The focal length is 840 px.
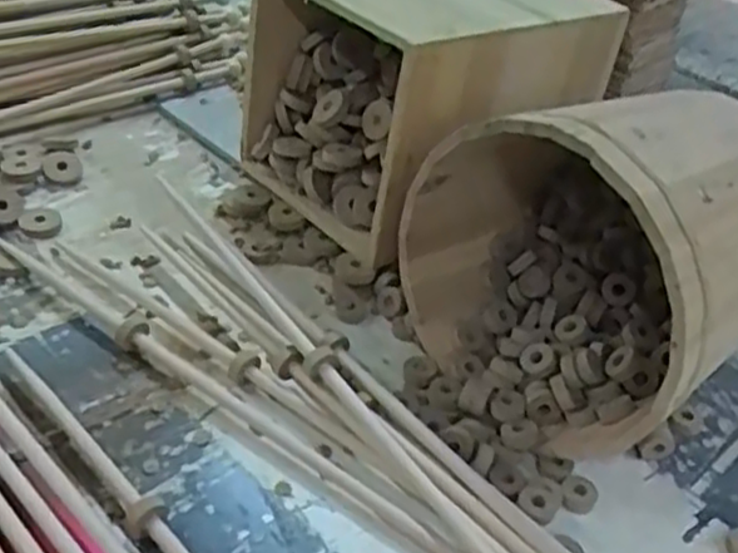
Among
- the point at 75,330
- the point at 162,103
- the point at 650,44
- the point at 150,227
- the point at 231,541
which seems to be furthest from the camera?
the point at 650,44

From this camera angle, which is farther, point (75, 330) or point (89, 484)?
point (75, 330)

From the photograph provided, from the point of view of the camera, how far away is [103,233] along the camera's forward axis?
29.73 inches

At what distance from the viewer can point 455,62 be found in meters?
0.623

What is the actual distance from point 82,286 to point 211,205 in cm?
15.8

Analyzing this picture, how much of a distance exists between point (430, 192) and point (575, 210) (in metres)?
0.142

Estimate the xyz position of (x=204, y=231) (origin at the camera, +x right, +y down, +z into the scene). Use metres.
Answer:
(-0.148, -0.041, 0.764)

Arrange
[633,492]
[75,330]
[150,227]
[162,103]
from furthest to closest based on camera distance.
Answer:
1. [162,103]
2. [150,227]
3. [75,330]
4. [633,492]

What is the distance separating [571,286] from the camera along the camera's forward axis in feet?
2.091

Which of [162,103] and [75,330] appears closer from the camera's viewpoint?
[75,330]

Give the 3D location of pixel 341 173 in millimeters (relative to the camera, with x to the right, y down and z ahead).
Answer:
(-24, -89, 728)

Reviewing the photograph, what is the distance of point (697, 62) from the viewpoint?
7.513 ft

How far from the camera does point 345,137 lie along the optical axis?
0.740 meters

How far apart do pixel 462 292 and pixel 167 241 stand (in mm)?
275

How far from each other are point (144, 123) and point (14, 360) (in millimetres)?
363

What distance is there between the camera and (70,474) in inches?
21.47

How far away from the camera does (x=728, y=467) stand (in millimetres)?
599

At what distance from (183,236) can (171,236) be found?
1.1 cm

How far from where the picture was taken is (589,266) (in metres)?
0.656

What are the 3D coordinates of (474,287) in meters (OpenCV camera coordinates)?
(0.082, 0.009, 0.656)

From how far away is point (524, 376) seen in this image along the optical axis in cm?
59.8

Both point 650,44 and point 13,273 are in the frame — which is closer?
point 13,273

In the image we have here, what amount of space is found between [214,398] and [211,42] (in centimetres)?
50.2
